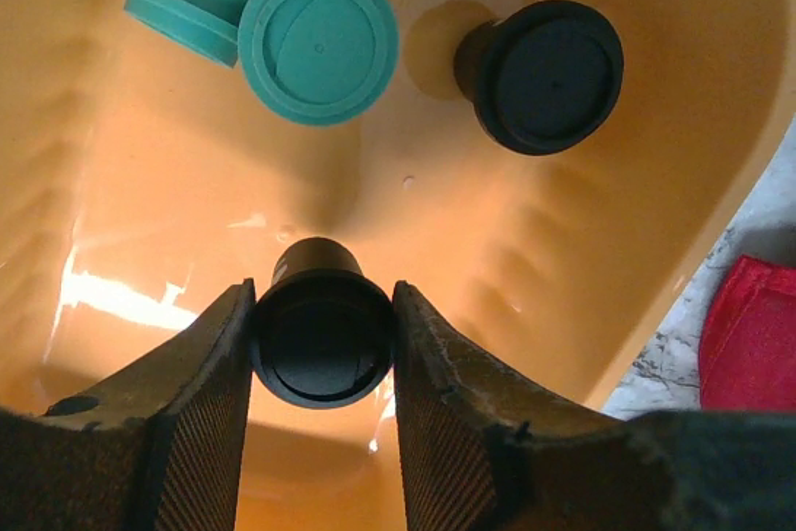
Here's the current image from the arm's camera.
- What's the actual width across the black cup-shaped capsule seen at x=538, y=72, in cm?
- 3.6 cm
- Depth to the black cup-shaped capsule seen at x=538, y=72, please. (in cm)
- 13.2 cm
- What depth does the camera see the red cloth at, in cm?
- 20.6 cm
